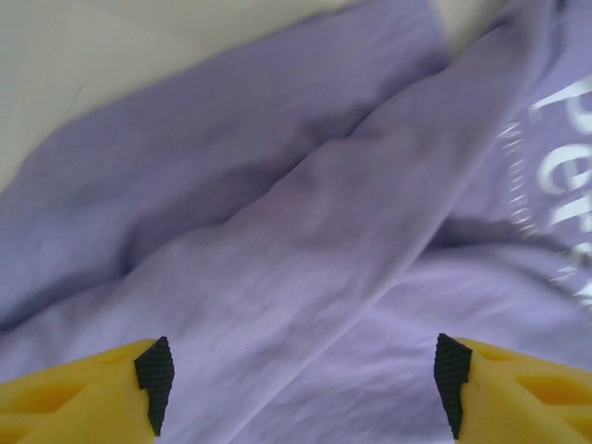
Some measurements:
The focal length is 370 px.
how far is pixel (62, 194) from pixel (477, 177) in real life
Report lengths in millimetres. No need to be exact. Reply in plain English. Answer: Close to 192 mm.
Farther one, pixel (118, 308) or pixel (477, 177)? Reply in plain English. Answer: That's pixel (477, 177).
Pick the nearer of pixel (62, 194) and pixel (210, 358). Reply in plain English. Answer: Pixel (62, 194) is nearer.
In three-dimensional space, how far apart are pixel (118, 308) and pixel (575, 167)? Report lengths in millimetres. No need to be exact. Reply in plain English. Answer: roughly 245 mm
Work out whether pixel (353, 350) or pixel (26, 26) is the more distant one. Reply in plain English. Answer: Pixel (353, 350) is the more distant one.
